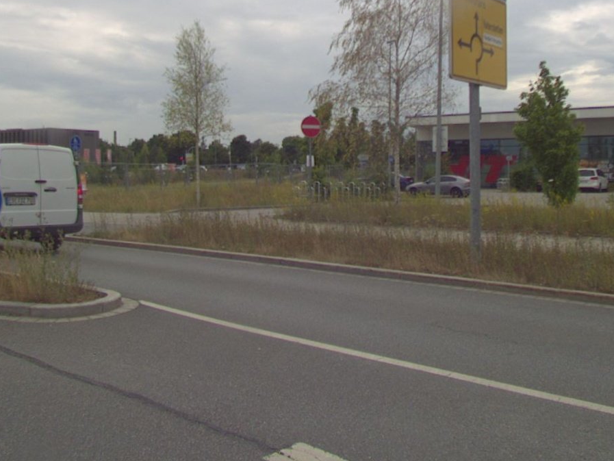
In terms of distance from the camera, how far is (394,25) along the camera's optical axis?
1893 cm

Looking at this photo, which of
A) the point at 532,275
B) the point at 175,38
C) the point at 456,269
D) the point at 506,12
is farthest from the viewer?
the point at 175,38

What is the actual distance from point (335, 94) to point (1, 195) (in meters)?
12.7

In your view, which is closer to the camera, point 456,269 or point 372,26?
point 456,269

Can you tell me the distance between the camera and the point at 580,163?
2186 cm

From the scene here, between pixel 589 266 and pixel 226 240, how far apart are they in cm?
646

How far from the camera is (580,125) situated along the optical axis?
2212 cm

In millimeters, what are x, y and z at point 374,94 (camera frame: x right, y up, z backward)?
(1982, 3868, -19766)

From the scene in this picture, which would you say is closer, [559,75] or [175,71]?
[559,75]

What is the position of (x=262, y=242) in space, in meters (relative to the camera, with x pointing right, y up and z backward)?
(-0.86, -0.22, -13.17)

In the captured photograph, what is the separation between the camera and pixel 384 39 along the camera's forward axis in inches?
796

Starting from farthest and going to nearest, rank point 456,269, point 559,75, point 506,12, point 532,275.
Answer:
point 559,75 > point 506,12 > point 456,269 > point 532,275

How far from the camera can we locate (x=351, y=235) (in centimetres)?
1298

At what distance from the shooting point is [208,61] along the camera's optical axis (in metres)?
25.2

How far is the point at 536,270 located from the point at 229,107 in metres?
17.9

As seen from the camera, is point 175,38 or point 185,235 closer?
point 185,235

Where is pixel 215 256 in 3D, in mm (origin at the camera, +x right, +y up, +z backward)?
(-1557, -425, -11719)

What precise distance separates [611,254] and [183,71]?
18.3m

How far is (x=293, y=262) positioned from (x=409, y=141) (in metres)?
8.53

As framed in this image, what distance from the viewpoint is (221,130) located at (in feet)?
83.1

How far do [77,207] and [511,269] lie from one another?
7.00 metres

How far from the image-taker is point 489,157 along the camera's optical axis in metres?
63.6

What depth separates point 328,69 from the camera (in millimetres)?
20033
